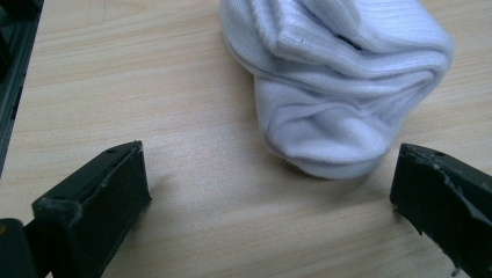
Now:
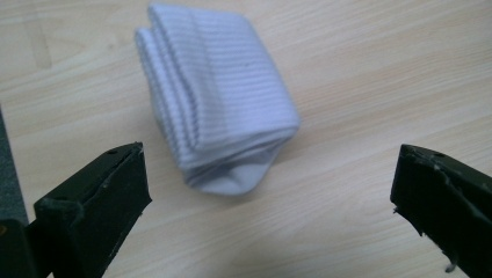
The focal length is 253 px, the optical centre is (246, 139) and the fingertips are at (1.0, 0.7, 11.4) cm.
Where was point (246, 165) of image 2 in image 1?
[366, 119]
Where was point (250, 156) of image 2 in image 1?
[376, 99]
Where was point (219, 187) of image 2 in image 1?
[320, 150]
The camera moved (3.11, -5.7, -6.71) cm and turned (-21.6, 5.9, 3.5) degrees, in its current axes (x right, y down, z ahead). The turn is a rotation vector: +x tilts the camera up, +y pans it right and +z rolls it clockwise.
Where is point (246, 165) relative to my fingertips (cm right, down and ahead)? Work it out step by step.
Same point in image 1: (366, 119)
Lens distortion: small
With the camera's turn undone = (366, 119) rotated by (21.6, -5.9, -3.5) degrees = (342, 11)
Shift in y = 11 − 165 = -154 px
Pixels from centre = 11 − 139 = -128 px
Depth = (focal length × move down − pixels from centre × move ahead) ÷ shift = (253 × (-5.7) − (-128) × (-6.71)) ÷ (-154) = (-1442.1 − 858.88) ÷ (-154) = -2300.98 ÷ (-154) = 14.9 cm
Right of the camera = (x − centre x) × depth ÷ focal length = (246 − 246) × 14.9 ÷ 253 = 0.0 cm
Down from the camera = (y − centre y) × depth ÷ focal length = (165 − 139) × 14.9 ÷ 253 = 1.5 cm
From the fingertips = (right, down, depth) − fingertips = (0.0, 1.5, 14.9) − (1.0, 0.7, 11.4) = (-1.0, 0.8, 3.5) cm
Between the fingers? no
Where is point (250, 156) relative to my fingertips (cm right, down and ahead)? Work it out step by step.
Same point in image 1: (376, 99)
Lens distortion: small
With the camera's turn undone = (376, 99) rotated by (21.6, -5.9, -3.5) degrees = (355, -14)
Shift in y = -14 − 156 = -170 px
Pixels from centre = -14 − 139 = -153 px
Depth = (focal length × move down − pixels from centre × move ahead) ÷ shift = (253 × (-5.7) − (-153) × (-6.71)) ÷ (-170) = (-1442.1 − 1026.63) ÷ (-170) = -2468.73 ÷ (-170) = 14.5 cm
Right of the camera = (x − centre x) × depth ÷ focal length = (250 − 246) × 14.5 ÷ 253 = 0.2 cm
Down from the camera = (y − centre y) × depth ÷ focal length = (156 − 139) × 14.5 ÷ 253 = 1.0 cm
From the fingertips = (right, down, depth) − fingertips = (0.2, 1.0, 14.5) − (1.0, 0.7, 11.4) = (-0.8, 0.3, 3.1) cm
Between the fingers? no
